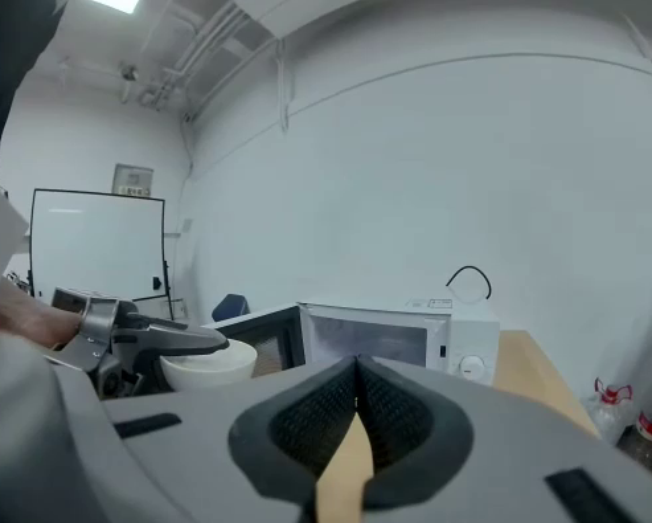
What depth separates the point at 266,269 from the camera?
1.365 meters

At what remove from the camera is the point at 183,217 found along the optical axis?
2.150m

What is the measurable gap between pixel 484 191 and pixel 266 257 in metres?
1.299

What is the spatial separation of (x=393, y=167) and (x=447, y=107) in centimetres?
39.7

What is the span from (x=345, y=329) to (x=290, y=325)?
26.6cm

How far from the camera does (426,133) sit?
2.434 feet

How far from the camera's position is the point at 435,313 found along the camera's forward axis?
0.297 meters

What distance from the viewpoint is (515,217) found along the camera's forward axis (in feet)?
1.863

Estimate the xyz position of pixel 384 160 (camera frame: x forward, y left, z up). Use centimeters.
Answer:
(86.7, -26.9, 48.7)

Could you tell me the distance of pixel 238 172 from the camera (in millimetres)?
1523

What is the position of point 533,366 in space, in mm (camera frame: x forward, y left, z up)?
(351, -580, -316)

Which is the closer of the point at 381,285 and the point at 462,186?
the point at 462,186

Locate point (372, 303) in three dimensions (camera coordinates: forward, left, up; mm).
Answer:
(412, -97, -91)

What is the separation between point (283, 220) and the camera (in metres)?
1.248

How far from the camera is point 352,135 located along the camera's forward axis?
3.124ft

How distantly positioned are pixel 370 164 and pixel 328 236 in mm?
429

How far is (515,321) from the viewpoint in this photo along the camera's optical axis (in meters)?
0.584

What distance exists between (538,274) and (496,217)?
0.973ft

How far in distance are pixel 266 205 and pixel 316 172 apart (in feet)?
1.462

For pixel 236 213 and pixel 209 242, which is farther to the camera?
pixel 209 242

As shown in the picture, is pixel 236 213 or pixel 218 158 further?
pixel 218 158

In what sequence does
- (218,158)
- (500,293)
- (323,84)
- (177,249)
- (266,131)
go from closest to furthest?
(500,293), (323,84), (266,131), (218,158), (177,249)

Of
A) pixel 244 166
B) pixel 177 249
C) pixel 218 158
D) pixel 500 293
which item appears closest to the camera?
pixel 500 293
